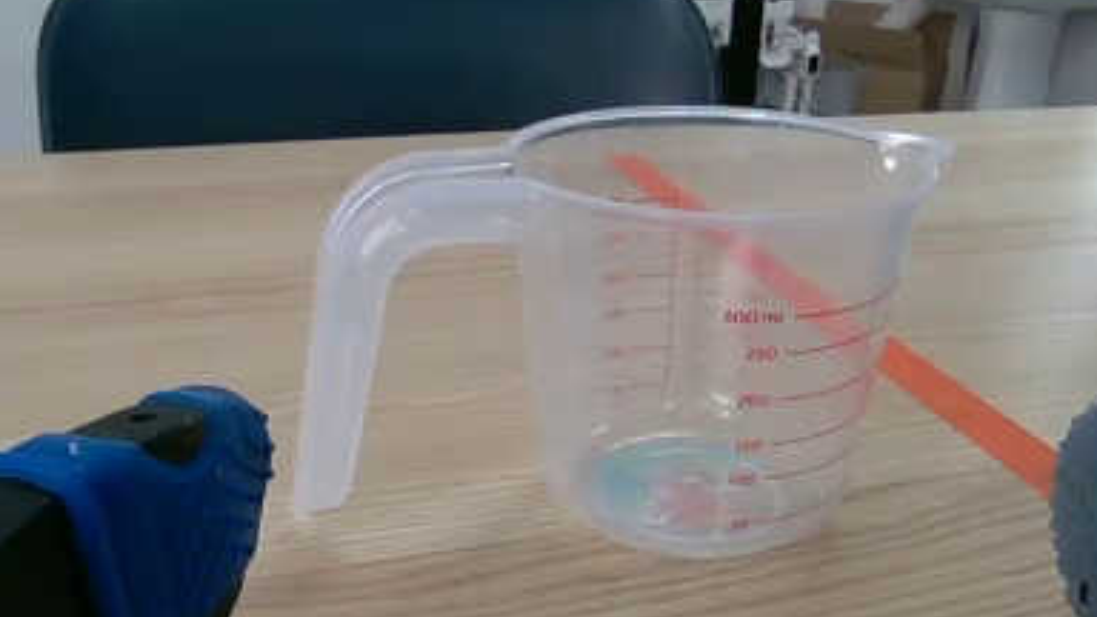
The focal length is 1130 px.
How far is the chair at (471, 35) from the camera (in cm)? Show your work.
Actual size ≈ 42.7 cm
Edge pixels: (37, 57), (705, 24)
Size in pixels = sqrt((705 - 37)^2 + (57 - 24)^2) = 669 px
Distance = focal length * actual size / size in pixels = 1130 * 42.7 / 669 = 72.1 cm
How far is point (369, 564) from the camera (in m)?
0.257
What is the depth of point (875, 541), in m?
0.272
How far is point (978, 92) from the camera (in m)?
2.361
